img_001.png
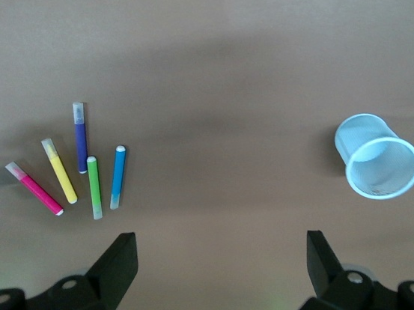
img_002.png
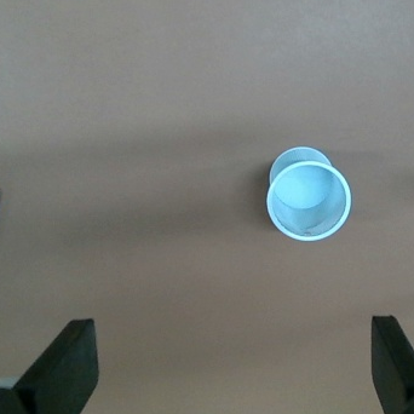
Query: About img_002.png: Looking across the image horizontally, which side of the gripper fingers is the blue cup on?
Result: right
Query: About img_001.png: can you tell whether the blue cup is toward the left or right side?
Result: right
